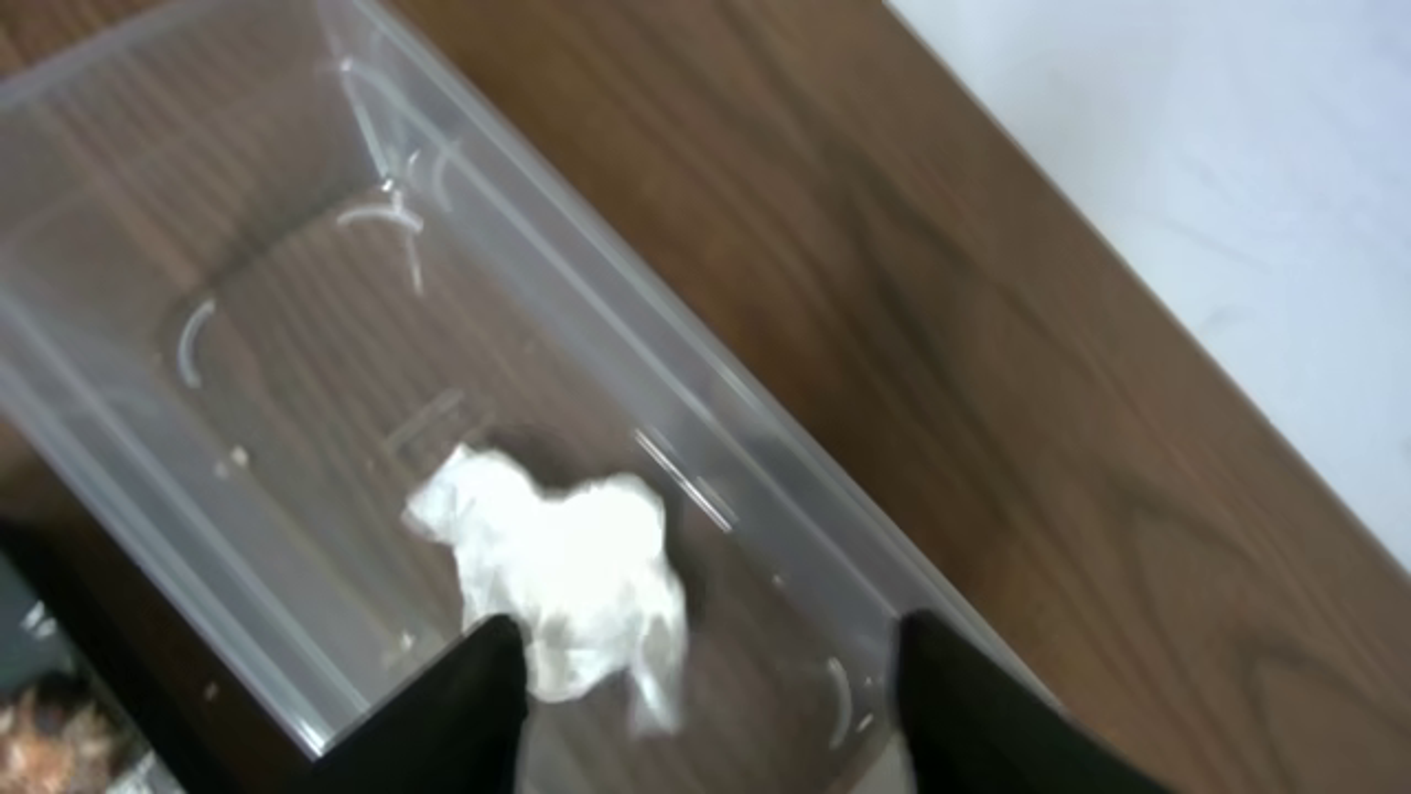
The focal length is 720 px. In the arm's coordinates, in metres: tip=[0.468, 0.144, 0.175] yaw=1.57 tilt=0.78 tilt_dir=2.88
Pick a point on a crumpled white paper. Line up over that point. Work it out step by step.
Crumpled white paper: at (561, 561)
Spot straight below the gripper: (589, 627)
Error right in the image ≈ -0.011 m
Error up in the image ≈ 0.022 m
Image right, in the arm's axes = (cos(yaw), sin(yaw)) = (cos(1.57), sin(1.57)) = (0.001, 1.000)
Image up, in the arm's axes = (-sin(yaw), cos(yaw)) = (-1.000, 0.001)
Move = error right * image right + error up * image up = -0.011 * (0.001, 1.000) + 0.022 * (-1.000, 0.001) = (-0.022, -0.011) m
Target = tip + move = (0.468, 0.144) + (-0.022, -0.011) = (0.446, 0.133) m
Distance to move = sqrt((-0.022)^2 + (-0.011)^2) = 0.025 m
Lined up to begin with (within 0.02 m)? 0.025 >= 0.02, so no
